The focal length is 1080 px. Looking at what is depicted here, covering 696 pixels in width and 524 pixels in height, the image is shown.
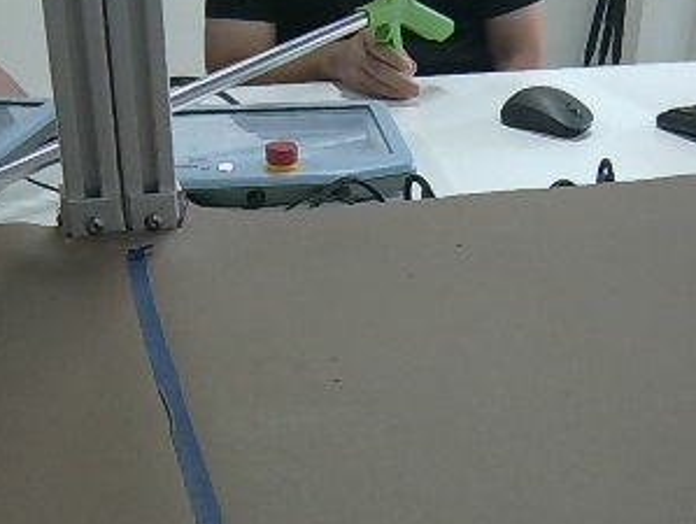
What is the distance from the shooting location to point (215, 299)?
56.7cm

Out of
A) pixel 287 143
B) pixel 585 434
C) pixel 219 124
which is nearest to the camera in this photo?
pixel 585 434

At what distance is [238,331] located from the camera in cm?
53.4

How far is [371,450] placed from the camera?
1.441 feet

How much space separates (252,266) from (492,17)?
3.624 feet

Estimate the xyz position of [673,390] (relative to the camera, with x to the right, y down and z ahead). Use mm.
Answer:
(149, 58, 486)

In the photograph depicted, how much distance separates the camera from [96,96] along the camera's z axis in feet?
1.98

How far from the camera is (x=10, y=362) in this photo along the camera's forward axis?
505mm

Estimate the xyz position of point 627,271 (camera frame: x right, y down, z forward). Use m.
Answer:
(0.158, 0.005, 0.610)

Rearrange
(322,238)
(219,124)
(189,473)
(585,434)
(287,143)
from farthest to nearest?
(219,124), (287,143), (322,238), (585,434), (189,473)

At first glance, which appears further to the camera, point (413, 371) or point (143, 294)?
point (143, 294)

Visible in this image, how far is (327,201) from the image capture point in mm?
1001

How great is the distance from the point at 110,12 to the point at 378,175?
1.424 feet

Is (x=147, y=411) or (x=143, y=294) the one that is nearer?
(x=147, y=411)

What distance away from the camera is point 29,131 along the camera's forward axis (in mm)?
1088

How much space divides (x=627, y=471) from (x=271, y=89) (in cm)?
91.9

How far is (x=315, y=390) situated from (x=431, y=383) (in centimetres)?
5.3

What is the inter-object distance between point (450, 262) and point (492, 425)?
0.17 m

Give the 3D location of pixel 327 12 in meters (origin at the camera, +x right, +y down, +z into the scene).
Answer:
(-0.028, -0.347, 1.573)

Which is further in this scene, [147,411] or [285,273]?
[285,273]

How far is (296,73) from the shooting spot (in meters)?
1.32

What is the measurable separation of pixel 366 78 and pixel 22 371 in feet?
2.99

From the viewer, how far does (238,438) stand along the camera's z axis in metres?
0.45
